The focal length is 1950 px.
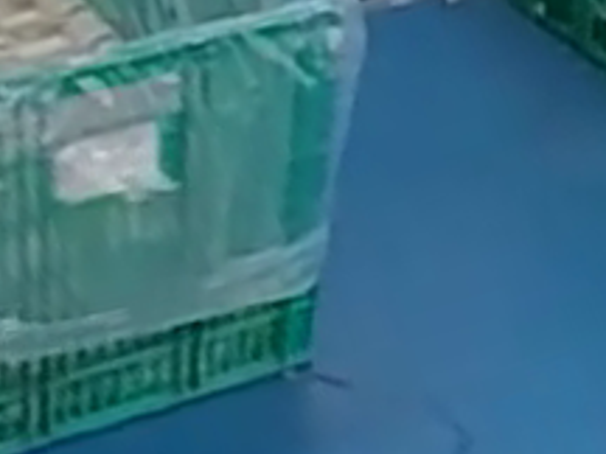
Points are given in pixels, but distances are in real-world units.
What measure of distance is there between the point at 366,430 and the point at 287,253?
18.3 cm

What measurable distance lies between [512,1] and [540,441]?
878mm

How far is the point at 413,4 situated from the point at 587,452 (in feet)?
2.867

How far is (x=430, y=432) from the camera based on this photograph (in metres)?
1.758

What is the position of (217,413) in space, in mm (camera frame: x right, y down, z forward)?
(-79, 171, 1792)

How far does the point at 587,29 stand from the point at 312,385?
79.2cm

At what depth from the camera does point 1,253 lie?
1583 millimetres

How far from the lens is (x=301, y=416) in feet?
5.867

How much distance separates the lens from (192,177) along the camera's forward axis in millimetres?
1675

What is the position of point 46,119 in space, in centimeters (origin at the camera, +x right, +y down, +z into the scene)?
(-20.2, -8.5, 152.0)

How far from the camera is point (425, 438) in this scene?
5.752 feet

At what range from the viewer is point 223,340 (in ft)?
5.870

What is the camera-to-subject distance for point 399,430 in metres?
1.769

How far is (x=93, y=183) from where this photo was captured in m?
1.601

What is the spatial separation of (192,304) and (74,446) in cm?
17.7

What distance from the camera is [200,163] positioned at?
1.662 meters

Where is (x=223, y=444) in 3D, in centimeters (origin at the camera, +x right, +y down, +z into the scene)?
(-7.3, 19.7, 177.2)
